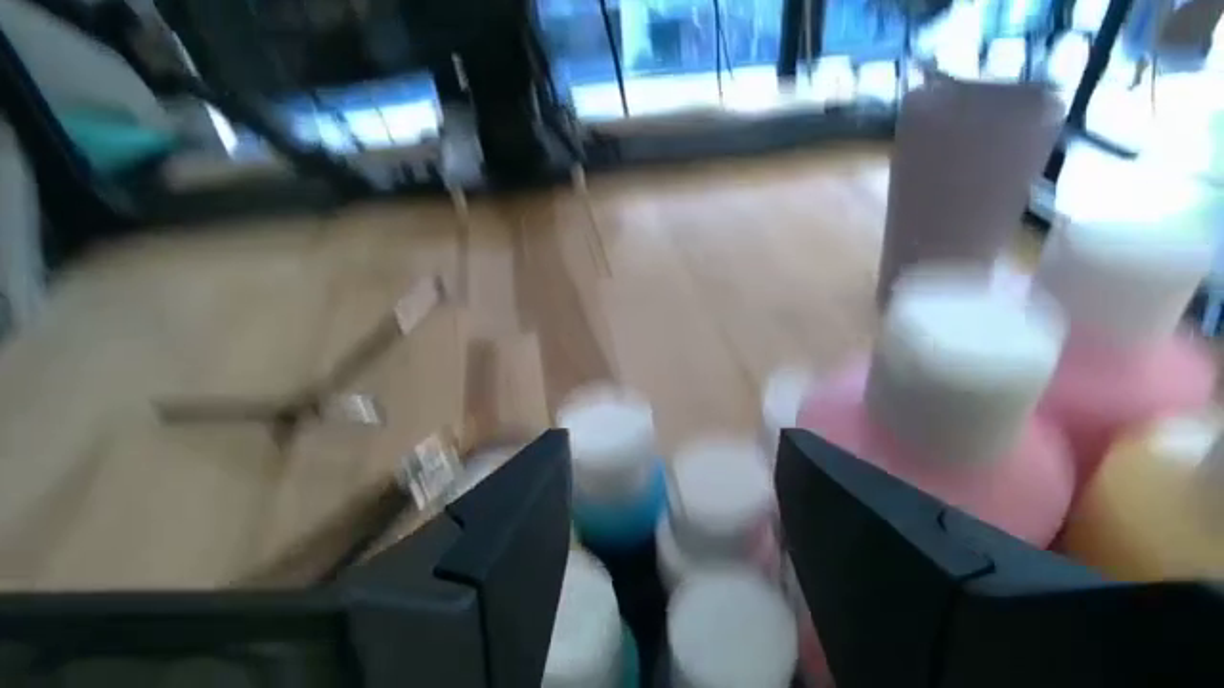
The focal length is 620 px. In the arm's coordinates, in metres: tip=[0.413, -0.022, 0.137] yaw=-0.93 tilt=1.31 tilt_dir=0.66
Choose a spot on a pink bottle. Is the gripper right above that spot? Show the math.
Pink bottle: at (1119, 270)
Going straight down, the gripper lands at: (690, 603)
Error right in the image ≈ 0.090 m
Error up in the image ≈ 0.030 m
Image right, in the arm's axes = (cos(yaw), sin(yaw)) = (cos(-0.93), sin(-0.93)) = (0.598, -0.802)
Image up, in the arm's axes = (-sin(yaw), cos(yaw)) = (0.802, 0.598)
Move = error right · image right + error up · image up = 0.090 · (0.598, -0.802) + 0.030 · (0.802, 0.598) = (0.078, -0.054) m
New position = tip + move = (0.413, -0.022) + (0.078, -0.054) = (0.491, -0.076) m
Length of the move = √(0.078² + (-0.054)²) = 0.095 m
Lined up (within 0.02 m)? 0.095 ≥ 0.02, so no
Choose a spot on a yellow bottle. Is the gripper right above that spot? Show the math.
Yellow bottle: at (1144, 524)
Going straight down, the gripper lands at: (690, 603)
Error right in the image ≈ 0.077 m
Error up in the image ≈ -0.011 m (measured in the arm's xy plane; from this camera angle, the point appears above the landing spot)
Image right, in the arm's axes = (cos(yaw), sin(yaw)) = (cos(-0.93), sin(-0.93)) = (0.598, -0.802)
Image up, in the arm's axes = (-sin(yaw), cos(yaw)) = (0.802, 0.598)
Move = error right · image right + error up · image up = 0.077 · (0.598, -0.802) + (-0.011) · (0.802, 0.598) = (0.037, -0.068) m
New position = tip + move = (0.413, -0.022) + (0.037, -0.068) = (0.450, -0.090) m
Length of the move = √(0.037² + (-0.068)²) = 0.077 m
Lined up (within 0.02 m)? 0.077 ≥ 0.02, so no
